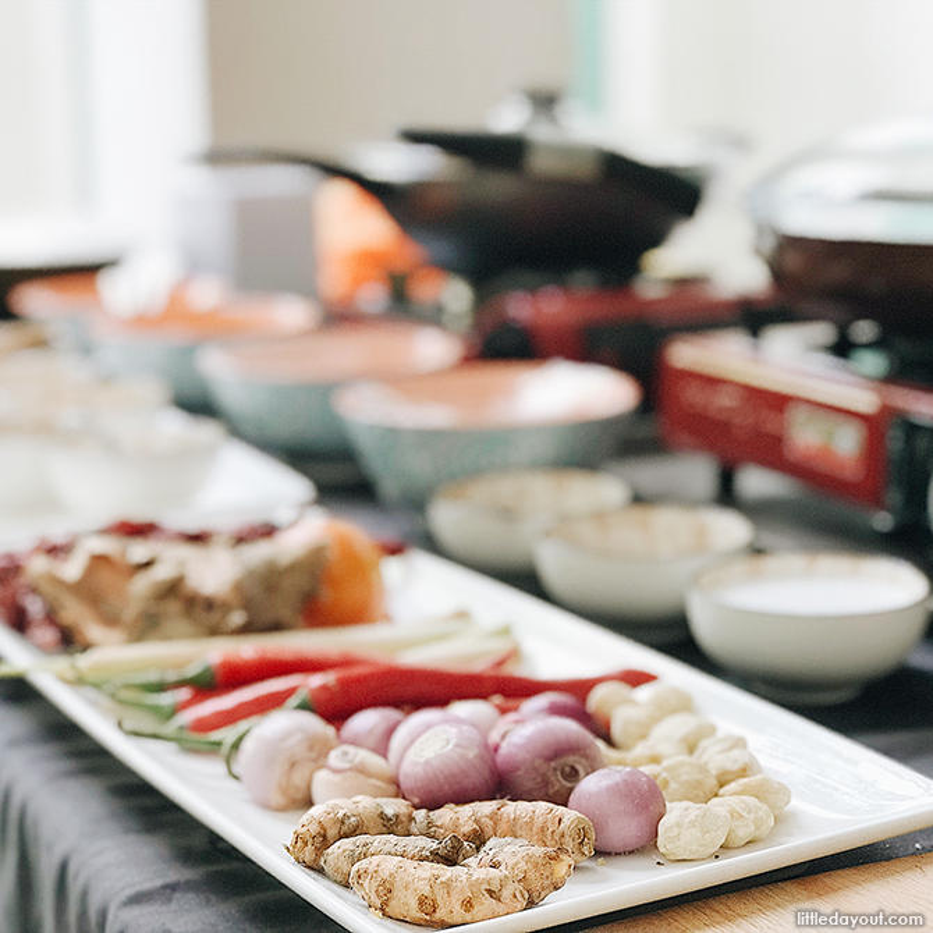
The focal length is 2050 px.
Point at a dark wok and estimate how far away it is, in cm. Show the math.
Position in the image: (524, 217)
Endpoints: (206, 159), (691, 213)
Apparent span = √((691 − 206)² + (213 − 159)²) = 488 px
True span ≈ 40.0 cm
Depth = focal length × true span / apparent span = 2050 × 40.0 / 488 = 168.0 cm
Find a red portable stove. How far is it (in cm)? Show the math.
Position in the image: (612, 323)
Endpoints: (475, 332), (784, 309)
Apparent span = √((784 − 475)² + (332 − 309)²) = 310 px
True span ≈ 25.0 cm
Depth = focal length × true span / apparent span = 2050 × 25.0 / 310 = 165.3 cm
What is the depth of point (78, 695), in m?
1.143
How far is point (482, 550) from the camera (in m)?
1.358
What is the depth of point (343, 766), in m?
1.009
